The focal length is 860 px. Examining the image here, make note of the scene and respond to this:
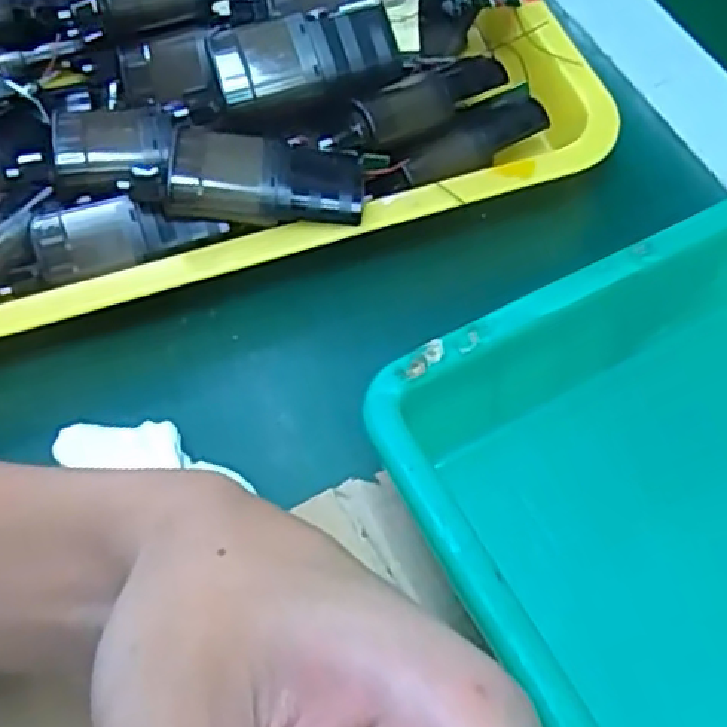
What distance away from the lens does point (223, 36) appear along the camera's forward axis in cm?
35.5

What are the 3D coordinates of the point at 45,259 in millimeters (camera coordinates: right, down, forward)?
(-128, -42, 351)

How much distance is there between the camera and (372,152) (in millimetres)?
349

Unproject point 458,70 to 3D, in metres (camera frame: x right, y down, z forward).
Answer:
(0.042, -0.131, 0.374)

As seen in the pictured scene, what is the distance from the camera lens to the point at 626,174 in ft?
1.282

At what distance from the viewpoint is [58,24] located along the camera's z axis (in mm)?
406

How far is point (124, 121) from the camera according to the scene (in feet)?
1.173

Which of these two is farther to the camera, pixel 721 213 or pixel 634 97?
pixel 634 97

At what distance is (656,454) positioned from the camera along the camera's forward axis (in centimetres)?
31.5

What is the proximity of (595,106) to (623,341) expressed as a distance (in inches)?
4.50

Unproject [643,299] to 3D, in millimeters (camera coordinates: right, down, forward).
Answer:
(98, -23, 297)

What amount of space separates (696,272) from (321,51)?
6.85 inches

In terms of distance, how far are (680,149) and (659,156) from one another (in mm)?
11

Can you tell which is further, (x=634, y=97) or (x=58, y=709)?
(x=634, y=97)

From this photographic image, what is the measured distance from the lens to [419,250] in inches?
15.10

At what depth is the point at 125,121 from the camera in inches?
14.09

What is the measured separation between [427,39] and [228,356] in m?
0.177

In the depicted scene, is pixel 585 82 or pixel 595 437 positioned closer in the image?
pixel 595 437

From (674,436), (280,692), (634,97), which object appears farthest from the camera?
(634,97)

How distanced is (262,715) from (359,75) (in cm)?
27.1

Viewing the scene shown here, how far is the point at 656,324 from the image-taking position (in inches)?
12.56

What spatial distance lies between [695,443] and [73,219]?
10.87 inches

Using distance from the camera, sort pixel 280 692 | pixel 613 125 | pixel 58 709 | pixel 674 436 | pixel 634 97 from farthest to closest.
pixel 634 97
pixel 613 125
pixel 674 436
pixel 58 709
pixel 280 692
